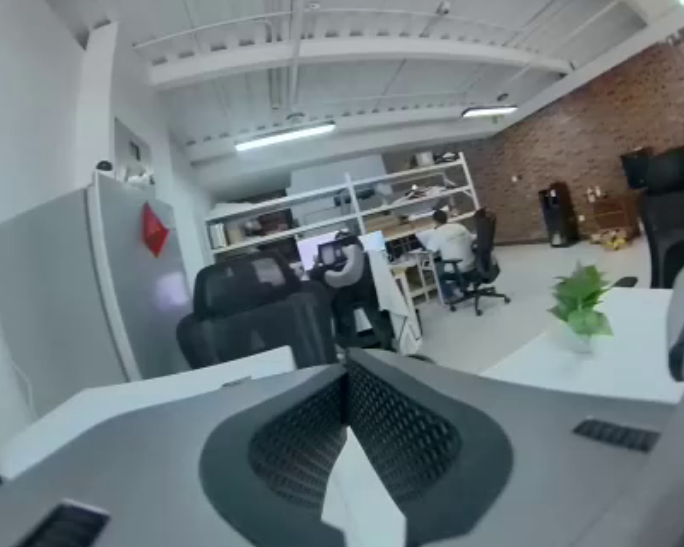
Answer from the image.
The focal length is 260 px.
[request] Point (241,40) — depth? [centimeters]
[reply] About 141.8cm
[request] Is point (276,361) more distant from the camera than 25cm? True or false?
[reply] True
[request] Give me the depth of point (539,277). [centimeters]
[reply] About 299.0cm
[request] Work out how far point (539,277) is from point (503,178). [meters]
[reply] About 2.538m
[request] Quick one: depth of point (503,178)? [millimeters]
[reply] About 4447mm
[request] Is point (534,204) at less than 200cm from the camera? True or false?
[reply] False
